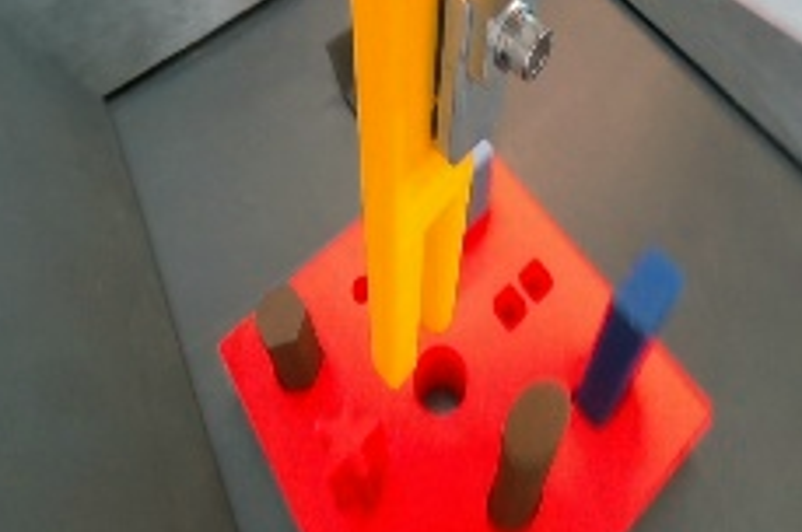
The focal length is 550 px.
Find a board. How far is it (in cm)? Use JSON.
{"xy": [628, 460], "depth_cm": 32.4}
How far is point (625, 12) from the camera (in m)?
0.565
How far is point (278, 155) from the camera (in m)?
0.516
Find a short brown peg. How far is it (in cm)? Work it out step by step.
Pixel: (285, 334)
Opposite edges: (268, 347), (314, 329)
Size in the image = √((314 − 268)² + (347 − 329)²) = 49 px
Real size ≈ 2.9 cm
Distance = focal length × real size / size in the image = 550 × 2.9 / 49 = 32.6 cm
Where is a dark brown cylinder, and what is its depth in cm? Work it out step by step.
Pixel: (527, 456)
Opposite edges: (503, 448), (550, 464)
Size in the image = √((550 − 503)² + (464 − 448)²) = 50 px
Real size ≈ 2.1 cm
Distance = focal length × real size / size in the image = 550 × 2.1 / 50 = 23.1 cm
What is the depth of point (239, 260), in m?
0.467
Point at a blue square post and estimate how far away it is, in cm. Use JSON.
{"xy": [628, 334], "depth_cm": 26.3}
